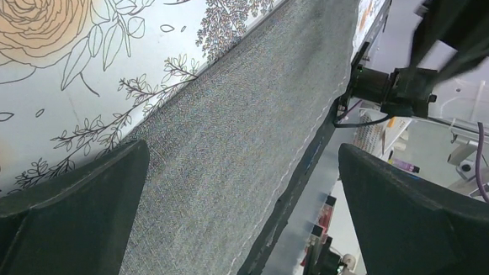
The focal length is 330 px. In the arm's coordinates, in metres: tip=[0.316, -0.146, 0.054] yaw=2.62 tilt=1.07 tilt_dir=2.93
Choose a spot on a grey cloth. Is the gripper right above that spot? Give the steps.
Grey cloth: at (229, 140)
Spot straight below the gripper: (171, 122)
Error right in the image ≈ 0.054 m
Error up in the image ≈ -0.051 m
Image right, in the arm's axes = (cos(yaw), sin(yaw)) = (cos(2.62), sin(2.62)) = (-0.867, 0.498)
Image up, in the arm's axes = (-sin(yaw), cos(yaw)) = (-0.498, -0.867)
Move = error right · image right + error up · image up = 0.054 · (-0.867, 0.498) + (-0.051) · (-0.498, -0.867) = (-0.021, 0.071) m
New position = tip + move = (0.316, -0.146) + (-0.021, 0.071) = (0.295, -0.075) m
Distance to move = √((-0.021)² + 0.071²) = 0.074 m
Lined up (within 0.02 m)? 0.074 ≥ 0.02, so no
